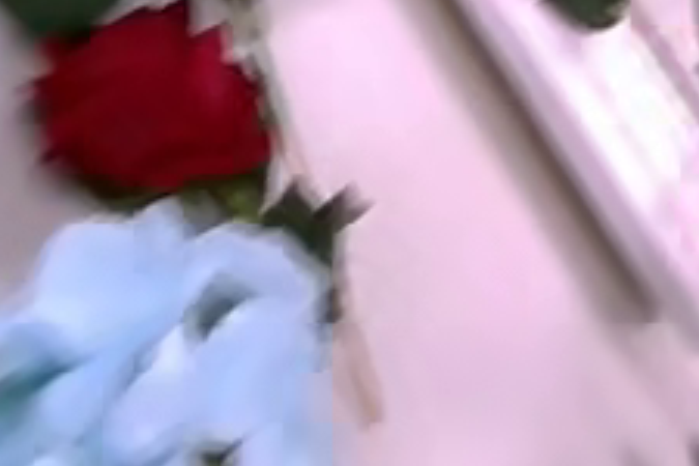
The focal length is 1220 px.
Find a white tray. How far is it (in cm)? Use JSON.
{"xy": [638, 119], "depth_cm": 82.0}
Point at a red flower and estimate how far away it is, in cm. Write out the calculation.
Position in the image: (150, 100)
Edges: (41, 127), (253, 79)
Size in pixels = sqrt((253 - 41)^2 + (127 - 79)^2) = 217 px
Physical size: about 7.7 cm
Depth = focal length * physical size / size in pixels = 1220 * 7.7 / 217 = 43.3 cm
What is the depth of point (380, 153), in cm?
59.1
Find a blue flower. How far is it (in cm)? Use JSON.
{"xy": [79, 445], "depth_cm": 28.2}
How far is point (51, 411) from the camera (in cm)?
28.9
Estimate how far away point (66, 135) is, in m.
0.41
